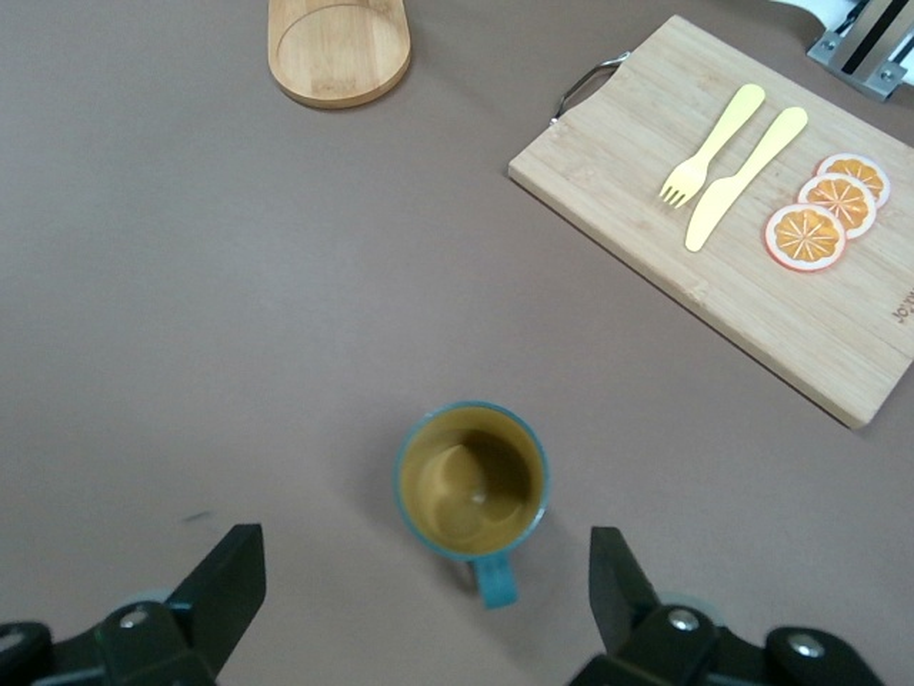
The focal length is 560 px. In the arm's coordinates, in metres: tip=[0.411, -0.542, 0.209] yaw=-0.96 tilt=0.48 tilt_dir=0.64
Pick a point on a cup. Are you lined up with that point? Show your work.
Cup: pixel (471, 472)
Going straight down, the gripper lands at: (454, 568)
Offset right in the picture ~ 0.013 m
Offset up in the picture ~ 0.063 m
Picture right, in the arm's axes = (cos(yaw), sin(yaw)) = (cos(-0.96), sin(-0.96)) = (0.574, -0.819)
Picture up, in the arm's axes = (-sin(yaw), cos(yaw)) = (0.819, 0.574)
Move = offset right * picture right + offset up * picture up = 0.013 * (0.574, -0.819) + 0.063 * (0.819, 0.574) = (0.059, 0.026) m
New position = tip + move = (0.411, -0.542) + (0.059, 0.026) = (0.470, -0.516) m
Distance to move = sqrt(0.059**2 + 0.026**2) = 0.064 m
Lined up (within 0.02 m)? 0.064 >= 0.02, so no
